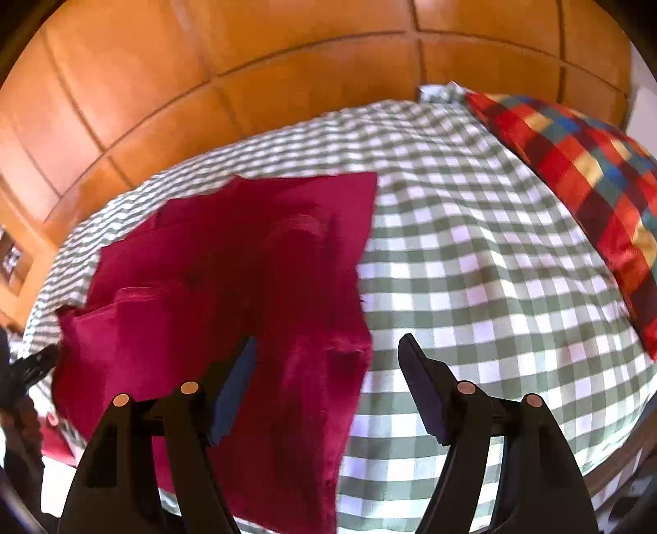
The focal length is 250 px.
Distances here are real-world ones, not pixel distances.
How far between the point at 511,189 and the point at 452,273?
14.1 centimetres

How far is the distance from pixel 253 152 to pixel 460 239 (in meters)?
0.336

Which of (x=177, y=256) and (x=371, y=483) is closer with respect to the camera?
(x=371, y=483)

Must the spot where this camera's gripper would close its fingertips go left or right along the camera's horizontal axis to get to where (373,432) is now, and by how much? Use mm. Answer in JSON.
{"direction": "right", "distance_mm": 27}

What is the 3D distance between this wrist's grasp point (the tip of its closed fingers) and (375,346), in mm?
50

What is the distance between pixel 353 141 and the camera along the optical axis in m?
0.311

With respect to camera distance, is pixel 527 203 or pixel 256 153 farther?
pixel 256 153

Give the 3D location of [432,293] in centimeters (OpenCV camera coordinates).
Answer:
(7.8, 1.5, 17.8)

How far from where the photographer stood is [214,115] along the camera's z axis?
419 mm

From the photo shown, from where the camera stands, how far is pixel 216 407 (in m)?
0.068

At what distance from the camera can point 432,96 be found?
36.8 cm

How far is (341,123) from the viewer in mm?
346

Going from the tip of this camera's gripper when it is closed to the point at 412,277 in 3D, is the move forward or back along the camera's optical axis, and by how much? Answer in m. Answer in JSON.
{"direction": "forward", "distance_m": 0.060}

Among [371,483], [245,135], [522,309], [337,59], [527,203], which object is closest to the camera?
[371,483]

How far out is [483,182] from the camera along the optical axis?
8.85 inches

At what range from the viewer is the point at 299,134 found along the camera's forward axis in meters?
0.363

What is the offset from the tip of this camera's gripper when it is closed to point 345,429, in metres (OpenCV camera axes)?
(0.009, 0.056, 0.001)

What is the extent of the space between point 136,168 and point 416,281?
2.375 ft

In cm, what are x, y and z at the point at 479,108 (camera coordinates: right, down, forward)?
(22.9, -25.0, 27.1)

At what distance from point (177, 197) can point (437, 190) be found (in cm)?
38.8

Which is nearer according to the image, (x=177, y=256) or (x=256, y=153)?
(x=177, y=256)

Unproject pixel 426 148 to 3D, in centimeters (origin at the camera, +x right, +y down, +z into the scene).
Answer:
(12.1, -15.4, 26.9)

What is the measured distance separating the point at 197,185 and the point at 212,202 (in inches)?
4.41

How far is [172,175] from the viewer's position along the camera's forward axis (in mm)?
417

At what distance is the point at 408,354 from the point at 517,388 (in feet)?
0.335

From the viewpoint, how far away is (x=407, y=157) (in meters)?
0.268

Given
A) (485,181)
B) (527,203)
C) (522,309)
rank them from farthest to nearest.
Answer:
(485,181)
(527,203)
(522,309)
